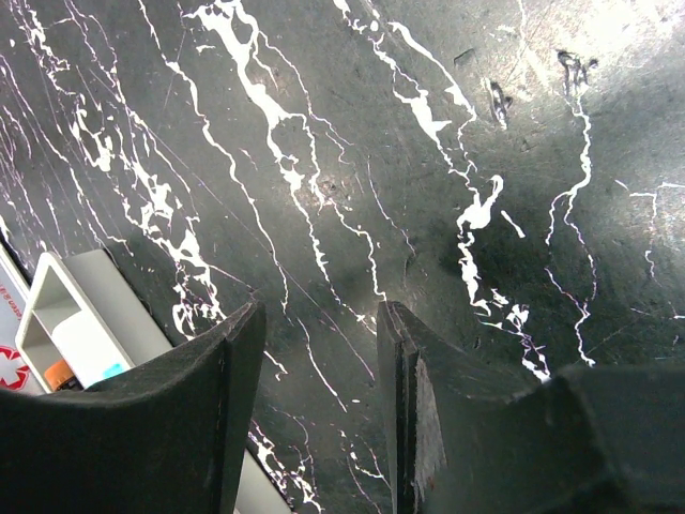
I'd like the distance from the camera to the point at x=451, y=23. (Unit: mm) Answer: Approximately 133 mm.
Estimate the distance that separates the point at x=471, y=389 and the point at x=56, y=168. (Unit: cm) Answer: Approximately 32.0 cm.
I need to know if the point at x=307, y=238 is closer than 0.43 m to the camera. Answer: Yes.
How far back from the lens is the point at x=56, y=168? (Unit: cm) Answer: Approximately 28.7 cm.
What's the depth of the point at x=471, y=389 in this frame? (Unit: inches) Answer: Approximately 2.7 in.
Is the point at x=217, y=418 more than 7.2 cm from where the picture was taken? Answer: Yes.
